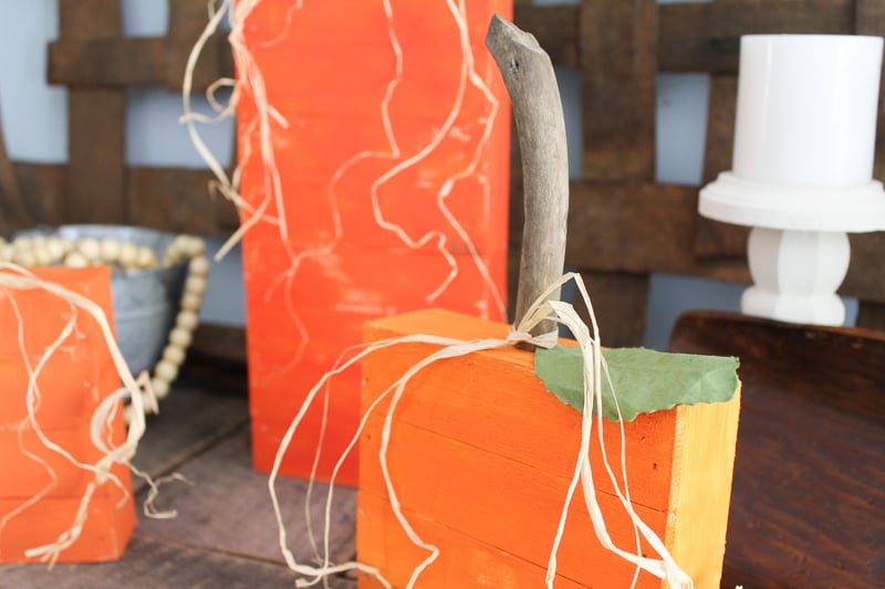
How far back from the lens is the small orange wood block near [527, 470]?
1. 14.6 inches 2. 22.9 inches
2

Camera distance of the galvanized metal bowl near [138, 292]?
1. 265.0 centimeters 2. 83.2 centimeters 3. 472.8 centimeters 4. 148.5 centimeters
2

